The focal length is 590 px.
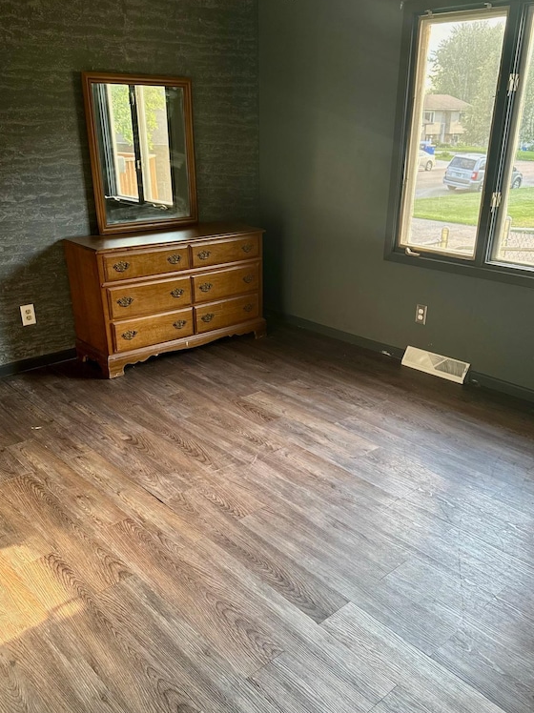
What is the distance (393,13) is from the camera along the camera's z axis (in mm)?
3400

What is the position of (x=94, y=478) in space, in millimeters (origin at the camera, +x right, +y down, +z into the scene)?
(-761, 543, 2606)

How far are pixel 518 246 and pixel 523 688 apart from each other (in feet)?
7.49

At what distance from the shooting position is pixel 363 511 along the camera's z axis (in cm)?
235

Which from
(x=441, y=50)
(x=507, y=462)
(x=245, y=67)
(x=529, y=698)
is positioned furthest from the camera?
(x=245, y=67)

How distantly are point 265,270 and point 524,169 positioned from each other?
2162 mm

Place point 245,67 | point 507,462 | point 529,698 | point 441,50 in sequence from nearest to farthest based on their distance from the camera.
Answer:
point 529,698
point 507,462
point 441,50
point 245,67

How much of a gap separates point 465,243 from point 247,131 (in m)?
1.96

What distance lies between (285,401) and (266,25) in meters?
2.75

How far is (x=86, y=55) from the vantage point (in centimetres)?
351

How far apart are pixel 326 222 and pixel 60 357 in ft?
6.65

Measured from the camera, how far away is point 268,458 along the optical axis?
2737mm

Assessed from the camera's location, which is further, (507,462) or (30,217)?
(30,217)

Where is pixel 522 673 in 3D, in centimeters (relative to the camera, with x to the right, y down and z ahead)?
(73, 90, 163)

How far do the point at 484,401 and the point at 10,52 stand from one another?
3.23 meters

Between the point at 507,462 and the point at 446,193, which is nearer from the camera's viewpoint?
the point at 507,462

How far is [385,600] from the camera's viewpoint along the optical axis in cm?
190

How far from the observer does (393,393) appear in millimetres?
3395

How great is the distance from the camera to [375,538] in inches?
86.5

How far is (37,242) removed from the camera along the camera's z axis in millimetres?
3580

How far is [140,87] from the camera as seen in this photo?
376 cm

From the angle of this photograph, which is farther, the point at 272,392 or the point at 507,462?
the point at 272,392

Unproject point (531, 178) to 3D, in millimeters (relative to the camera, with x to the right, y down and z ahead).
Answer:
(1376, -924, 3028)
